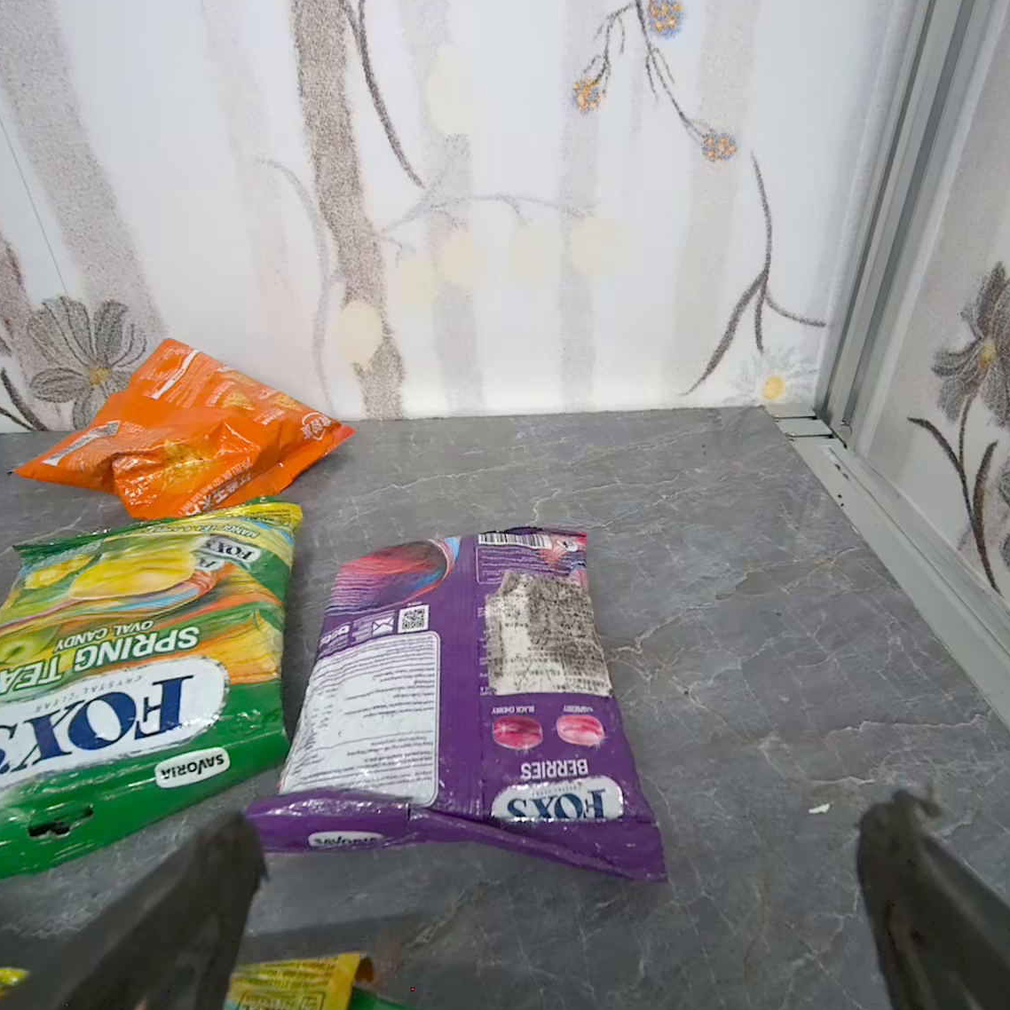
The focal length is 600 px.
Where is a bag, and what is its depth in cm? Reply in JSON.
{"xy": [461, 729], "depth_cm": 21.5}
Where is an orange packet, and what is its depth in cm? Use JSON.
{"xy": [201, 440], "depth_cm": 36.0}
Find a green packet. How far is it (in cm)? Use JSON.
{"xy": [106, 710], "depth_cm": 22.3}
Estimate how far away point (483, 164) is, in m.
0.414
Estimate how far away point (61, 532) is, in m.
0.359
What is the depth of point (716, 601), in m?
0.309
